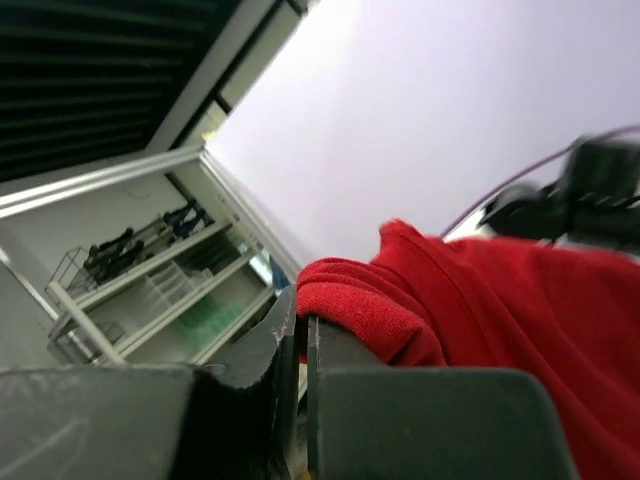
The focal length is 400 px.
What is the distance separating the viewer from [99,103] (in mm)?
1961

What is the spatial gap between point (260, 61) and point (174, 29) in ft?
1.687

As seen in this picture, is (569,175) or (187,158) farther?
(187,158)

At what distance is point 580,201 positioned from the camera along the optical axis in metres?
0.415

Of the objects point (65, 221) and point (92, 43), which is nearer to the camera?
point (92, 43)

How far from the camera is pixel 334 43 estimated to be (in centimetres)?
73.3

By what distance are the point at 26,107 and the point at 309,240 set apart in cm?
148.4

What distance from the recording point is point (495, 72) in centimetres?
65.0

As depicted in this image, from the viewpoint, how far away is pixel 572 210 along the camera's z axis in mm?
420

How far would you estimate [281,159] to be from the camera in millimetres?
865

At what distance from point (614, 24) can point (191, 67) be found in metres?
2.190

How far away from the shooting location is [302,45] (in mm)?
757

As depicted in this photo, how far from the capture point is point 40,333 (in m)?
1.733

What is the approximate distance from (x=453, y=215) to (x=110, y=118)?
199.9 centimetres

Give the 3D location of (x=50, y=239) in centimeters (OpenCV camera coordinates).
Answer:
(-131.2, -1.7, 189.0)

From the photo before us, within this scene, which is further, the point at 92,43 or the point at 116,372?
the point at 92,43

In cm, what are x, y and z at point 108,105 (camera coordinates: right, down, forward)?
(-110.0, -70.8, 201.7)
